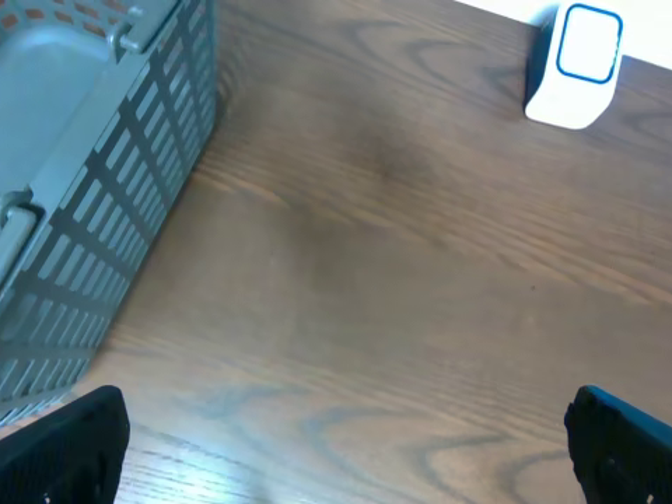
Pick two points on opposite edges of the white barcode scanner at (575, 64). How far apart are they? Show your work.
Actual size ~ 10.3 cm
Opposite edges: (531, 55), (617, 74)
Size in pixels = sqrt((617 - 531)**2 + (74 - 55)**2) = 88 px
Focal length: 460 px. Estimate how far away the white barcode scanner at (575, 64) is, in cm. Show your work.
Depth = focal length * actual size / size in pixels = 460 * 10.3 / 88 = 53.8 cm
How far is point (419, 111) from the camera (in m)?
0.565
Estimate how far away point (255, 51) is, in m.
0.556
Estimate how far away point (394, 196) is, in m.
0.530
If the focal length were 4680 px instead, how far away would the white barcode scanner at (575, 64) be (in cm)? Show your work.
Depth = focal length * actual size / size in pixels = 4680 * 10.3 / 88 = 547.8 cm
